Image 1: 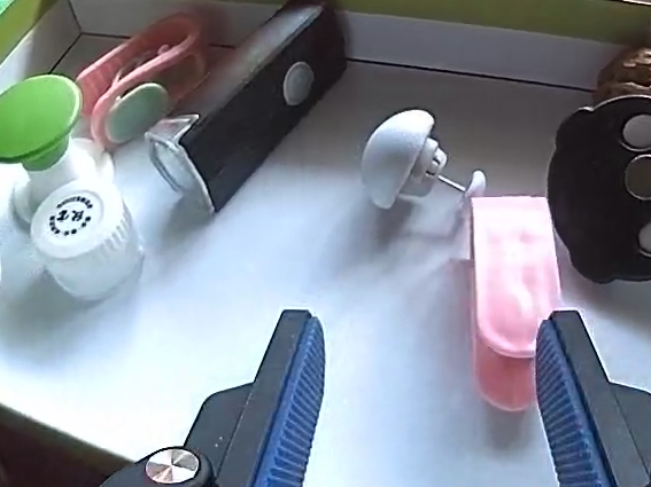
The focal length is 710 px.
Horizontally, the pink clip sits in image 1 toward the right.
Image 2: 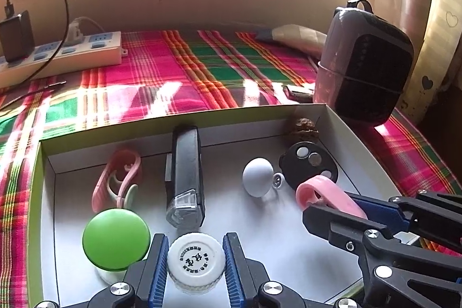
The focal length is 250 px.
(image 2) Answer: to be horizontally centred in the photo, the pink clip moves left.
